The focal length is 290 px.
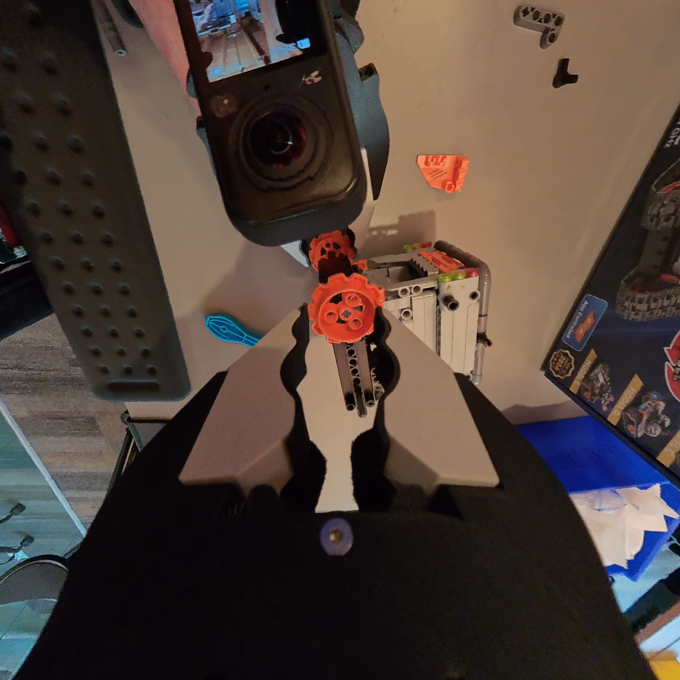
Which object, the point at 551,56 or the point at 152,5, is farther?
the point at 551,56

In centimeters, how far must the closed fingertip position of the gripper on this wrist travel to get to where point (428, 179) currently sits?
16.3

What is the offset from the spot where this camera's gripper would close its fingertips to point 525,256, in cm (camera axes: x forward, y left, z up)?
(11.9, -17.5, 6.4)

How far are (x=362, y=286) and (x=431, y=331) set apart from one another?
72 mm

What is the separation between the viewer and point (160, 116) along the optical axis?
0.214 m

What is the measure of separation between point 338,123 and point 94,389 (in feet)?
1.199

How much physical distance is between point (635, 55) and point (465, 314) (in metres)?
0.231

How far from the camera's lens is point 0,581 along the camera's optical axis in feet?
1.110

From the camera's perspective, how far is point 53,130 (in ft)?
0.657

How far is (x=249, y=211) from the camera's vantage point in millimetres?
75

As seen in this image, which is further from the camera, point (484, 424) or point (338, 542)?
point (484, 424)

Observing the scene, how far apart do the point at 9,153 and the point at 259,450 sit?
0.998 ft

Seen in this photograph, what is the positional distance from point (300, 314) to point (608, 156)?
11.71 inches

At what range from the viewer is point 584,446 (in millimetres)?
326

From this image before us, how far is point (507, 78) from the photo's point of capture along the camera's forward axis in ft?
0.687

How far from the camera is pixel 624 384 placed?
24.3cm

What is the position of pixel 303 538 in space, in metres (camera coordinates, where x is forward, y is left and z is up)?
(0.049, 0.006, -0.034)

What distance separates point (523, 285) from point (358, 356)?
0.670 feet

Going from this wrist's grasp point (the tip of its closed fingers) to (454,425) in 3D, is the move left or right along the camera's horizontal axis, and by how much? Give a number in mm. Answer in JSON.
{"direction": "right", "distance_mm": 30}

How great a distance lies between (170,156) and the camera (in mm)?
227

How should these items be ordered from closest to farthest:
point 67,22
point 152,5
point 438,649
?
1. point 438,649
2. point 152,5
3. point 67,22

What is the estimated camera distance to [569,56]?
204mm

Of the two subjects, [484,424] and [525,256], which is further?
[525,256]

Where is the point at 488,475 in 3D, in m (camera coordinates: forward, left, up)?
(0.063, -0.033, -0.030)

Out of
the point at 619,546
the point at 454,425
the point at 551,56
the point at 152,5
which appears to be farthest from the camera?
the point at 619,546

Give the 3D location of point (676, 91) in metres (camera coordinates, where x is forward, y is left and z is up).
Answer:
(0.215, -0.253, 0.187)

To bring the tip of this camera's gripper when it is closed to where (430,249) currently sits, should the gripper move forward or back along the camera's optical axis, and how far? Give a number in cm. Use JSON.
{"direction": "forward", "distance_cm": 7.8}
